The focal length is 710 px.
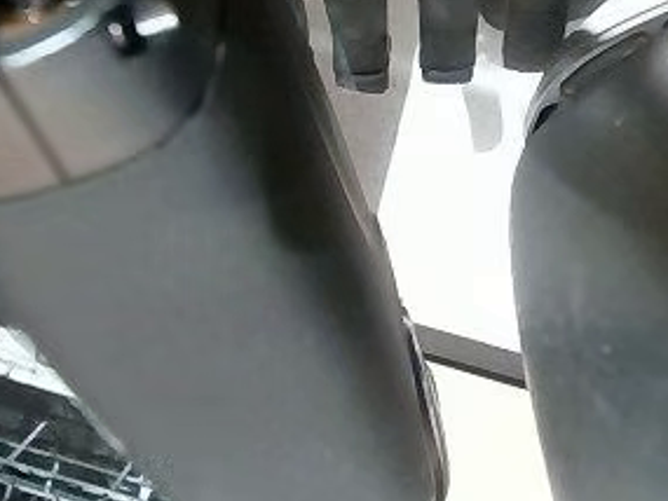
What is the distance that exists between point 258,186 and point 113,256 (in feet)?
0.04

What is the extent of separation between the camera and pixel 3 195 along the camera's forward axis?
51 millimetres

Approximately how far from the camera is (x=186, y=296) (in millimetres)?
59

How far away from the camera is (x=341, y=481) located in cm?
8.1

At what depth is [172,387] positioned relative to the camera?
0.07 meters

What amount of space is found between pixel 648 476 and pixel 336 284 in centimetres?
3.4

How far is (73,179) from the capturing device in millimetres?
50

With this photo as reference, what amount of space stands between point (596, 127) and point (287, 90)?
54mm

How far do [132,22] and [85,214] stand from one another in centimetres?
1.5

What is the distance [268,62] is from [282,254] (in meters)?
0.01

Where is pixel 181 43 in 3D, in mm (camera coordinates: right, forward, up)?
(-10, 46, 14)

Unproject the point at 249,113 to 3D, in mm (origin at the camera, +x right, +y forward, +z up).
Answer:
(-6, 51, 10)

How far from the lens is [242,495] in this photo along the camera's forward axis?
0.261 feet

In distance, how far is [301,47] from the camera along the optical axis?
0.190ft

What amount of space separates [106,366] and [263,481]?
0.079 feet

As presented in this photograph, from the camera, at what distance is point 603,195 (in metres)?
0.08

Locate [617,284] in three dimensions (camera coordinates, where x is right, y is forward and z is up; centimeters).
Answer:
(3.2, 7.8, -0.4)

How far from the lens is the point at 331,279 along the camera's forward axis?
2.48 inches
